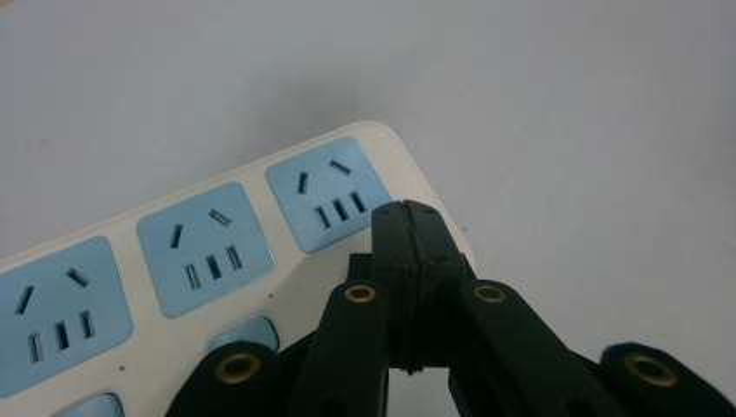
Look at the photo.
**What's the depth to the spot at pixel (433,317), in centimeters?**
7.9 cm

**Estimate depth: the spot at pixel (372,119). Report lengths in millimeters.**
177 mm

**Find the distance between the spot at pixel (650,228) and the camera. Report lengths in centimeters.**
16.4 cm

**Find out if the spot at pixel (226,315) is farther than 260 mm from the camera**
no

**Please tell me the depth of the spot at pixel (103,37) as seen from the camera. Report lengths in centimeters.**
18.5 cm

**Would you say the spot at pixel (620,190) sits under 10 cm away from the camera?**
no

